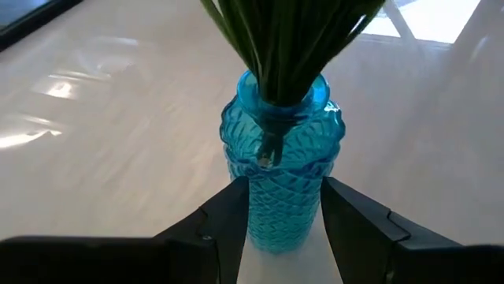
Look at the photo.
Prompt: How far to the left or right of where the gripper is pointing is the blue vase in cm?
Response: right by 0.3

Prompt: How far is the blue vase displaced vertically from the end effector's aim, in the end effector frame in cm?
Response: up by 0.6

